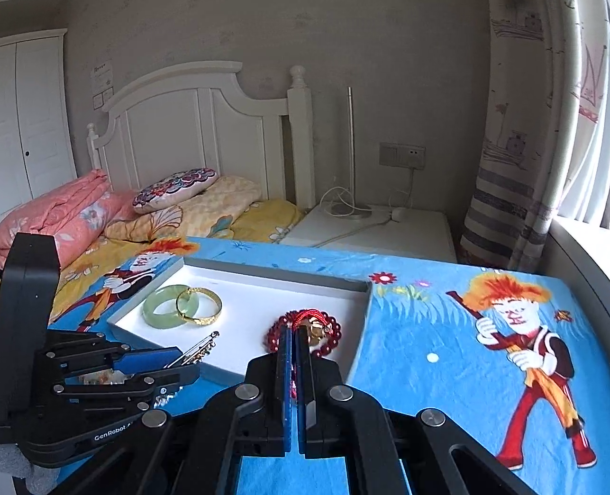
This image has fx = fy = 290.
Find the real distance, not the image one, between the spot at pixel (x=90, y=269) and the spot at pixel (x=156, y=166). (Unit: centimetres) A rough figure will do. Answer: approx 79 centimetres
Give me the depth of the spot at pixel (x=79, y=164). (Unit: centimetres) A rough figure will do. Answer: 170 centimetres.
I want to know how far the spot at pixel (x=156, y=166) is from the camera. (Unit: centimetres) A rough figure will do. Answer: I'd say 139 centimetres.
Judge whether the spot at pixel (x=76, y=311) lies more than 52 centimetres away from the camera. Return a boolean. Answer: false
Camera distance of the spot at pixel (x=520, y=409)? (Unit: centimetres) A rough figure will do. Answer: That's 19 centimetres.
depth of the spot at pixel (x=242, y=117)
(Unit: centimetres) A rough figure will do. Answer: Close to 112 centimetres.
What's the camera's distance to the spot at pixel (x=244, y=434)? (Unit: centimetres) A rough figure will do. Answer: I'd say 6 centimetres.
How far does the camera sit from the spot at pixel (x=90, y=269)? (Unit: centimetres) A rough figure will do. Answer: Approximately 80 centimetres.
